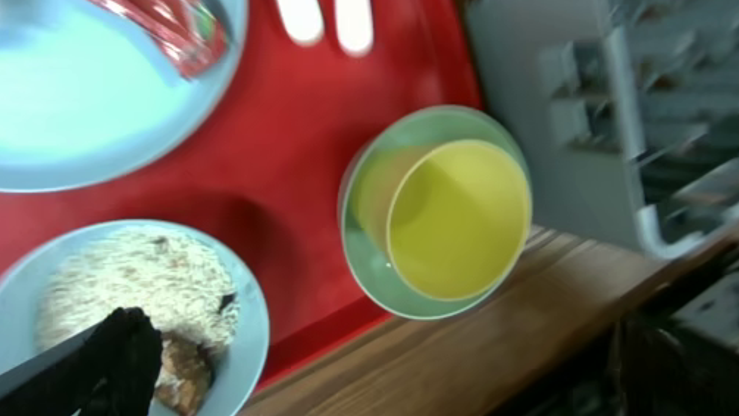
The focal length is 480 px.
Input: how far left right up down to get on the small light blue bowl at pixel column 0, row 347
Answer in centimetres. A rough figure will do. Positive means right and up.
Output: (-17, -9)
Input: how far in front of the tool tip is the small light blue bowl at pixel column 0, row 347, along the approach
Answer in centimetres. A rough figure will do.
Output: 8
